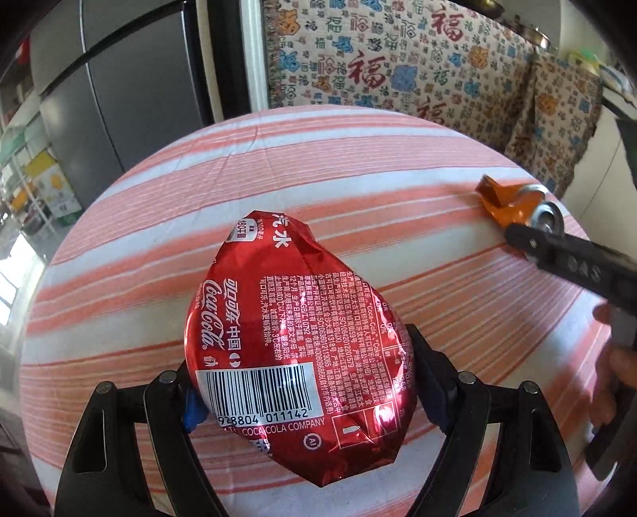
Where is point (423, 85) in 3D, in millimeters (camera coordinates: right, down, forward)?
(342, -572, 579)

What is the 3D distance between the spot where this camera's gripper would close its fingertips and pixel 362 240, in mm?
63

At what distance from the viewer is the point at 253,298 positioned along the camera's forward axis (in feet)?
0.268

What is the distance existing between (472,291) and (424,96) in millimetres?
788

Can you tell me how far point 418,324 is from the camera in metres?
0.120

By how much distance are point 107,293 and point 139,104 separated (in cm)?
78.5

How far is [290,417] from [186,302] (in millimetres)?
94

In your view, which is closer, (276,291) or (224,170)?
(276,291)

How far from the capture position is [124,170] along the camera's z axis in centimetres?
69.8

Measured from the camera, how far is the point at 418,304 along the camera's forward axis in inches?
5.00

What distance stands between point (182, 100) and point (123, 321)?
0.748m

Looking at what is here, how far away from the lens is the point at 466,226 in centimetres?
16.8

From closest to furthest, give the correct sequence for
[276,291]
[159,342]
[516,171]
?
1. [276,291]
2. [159,342]
3. [516,171]

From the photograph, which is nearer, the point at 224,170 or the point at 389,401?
the point at 389,401

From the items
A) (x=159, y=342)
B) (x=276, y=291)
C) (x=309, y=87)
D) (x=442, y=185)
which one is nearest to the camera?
(x=276, y=291)

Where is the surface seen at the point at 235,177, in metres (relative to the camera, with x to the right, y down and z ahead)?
(-0.073, -0.076, 0.202)

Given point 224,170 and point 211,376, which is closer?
point 211,376

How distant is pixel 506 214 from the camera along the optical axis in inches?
6.51

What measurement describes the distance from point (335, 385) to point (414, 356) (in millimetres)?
36

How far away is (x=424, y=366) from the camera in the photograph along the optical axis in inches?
3.15

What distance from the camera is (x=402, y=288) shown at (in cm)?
13.3

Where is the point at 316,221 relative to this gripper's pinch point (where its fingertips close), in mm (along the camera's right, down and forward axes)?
(0, -63, 36)

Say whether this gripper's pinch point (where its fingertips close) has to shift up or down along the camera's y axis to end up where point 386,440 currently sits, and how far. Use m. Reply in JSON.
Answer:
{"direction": "down", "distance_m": 0.026}

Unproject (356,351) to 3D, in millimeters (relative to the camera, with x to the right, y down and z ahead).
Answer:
(14, 30, 79)

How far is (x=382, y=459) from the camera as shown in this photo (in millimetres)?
62

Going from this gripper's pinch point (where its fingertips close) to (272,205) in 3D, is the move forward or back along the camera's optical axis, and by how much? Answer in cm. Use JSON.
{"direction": "forward", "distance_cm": 4.7}

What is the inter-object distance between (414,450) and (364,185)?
0.188m
